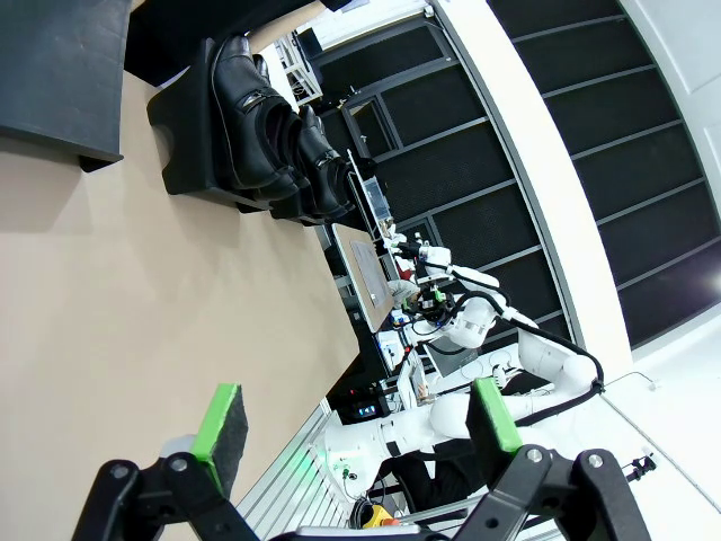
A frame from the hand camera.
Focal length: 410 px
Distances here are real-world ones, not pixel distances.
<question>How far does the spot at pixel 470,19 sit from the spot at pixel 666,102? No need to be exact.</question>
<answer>around 2.7 m</answer>
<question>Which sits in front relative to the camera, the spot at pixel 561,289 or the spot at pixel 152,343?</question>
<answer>the spot at pixel 152,343</answer>
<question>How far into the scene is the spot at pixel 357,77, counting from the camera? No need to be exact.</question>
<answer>around 5.2 m</answer>
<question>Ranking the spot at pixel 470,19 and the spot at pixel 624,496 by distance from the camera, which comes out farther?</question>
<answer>the spot at pixel 470,19</answer>
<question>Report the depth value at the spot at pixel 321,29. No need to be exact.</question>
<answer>around 4.9 m</answer>
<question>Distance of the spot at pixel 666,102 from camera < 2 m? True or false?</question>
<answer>false</answer>
